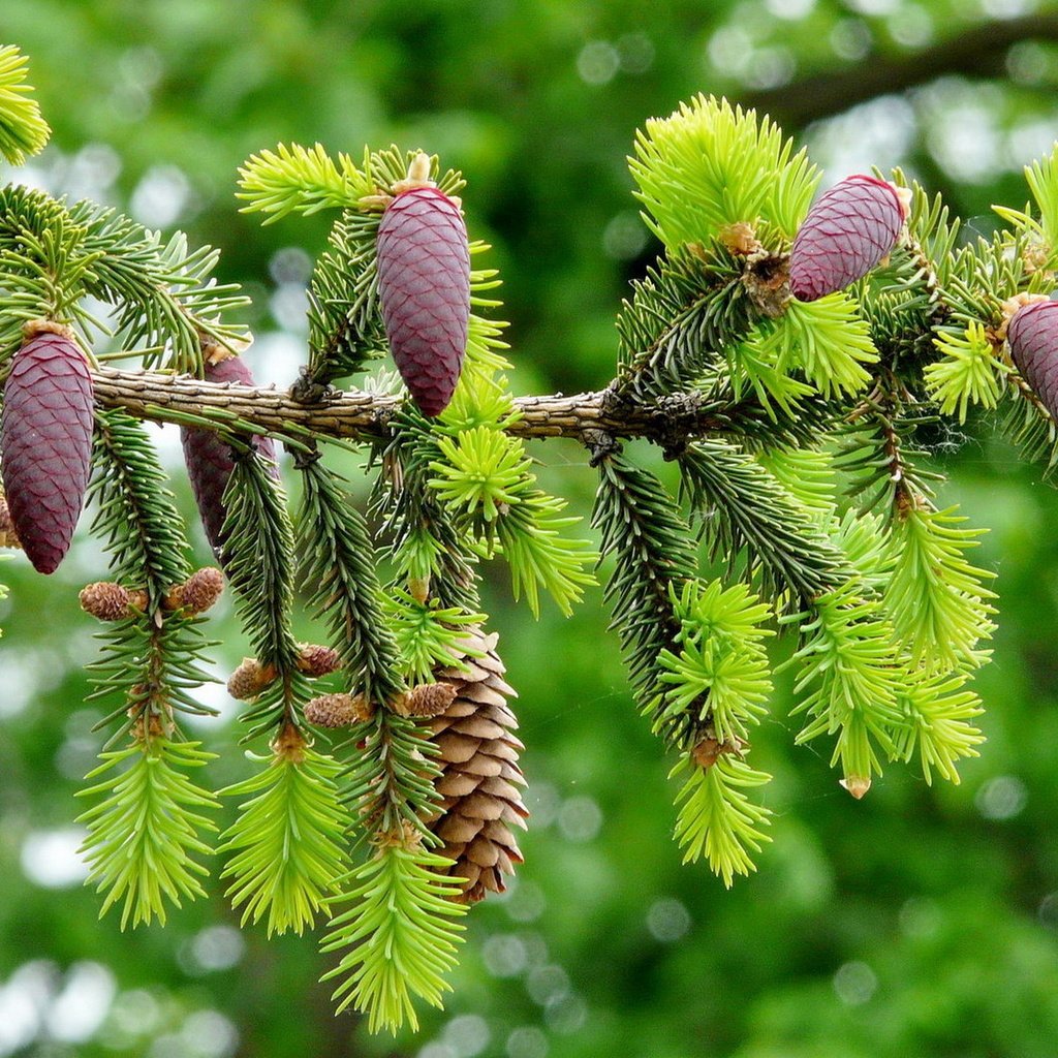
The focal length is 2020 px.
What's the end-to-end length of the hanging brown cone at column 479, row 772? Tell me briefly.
Probably 8.1 centimeters.
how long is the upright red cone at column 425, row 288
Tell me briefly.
6.8 centimeters or so.
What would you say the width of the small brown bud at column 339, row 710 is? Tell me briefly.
Maybe 0.9 centimeters.
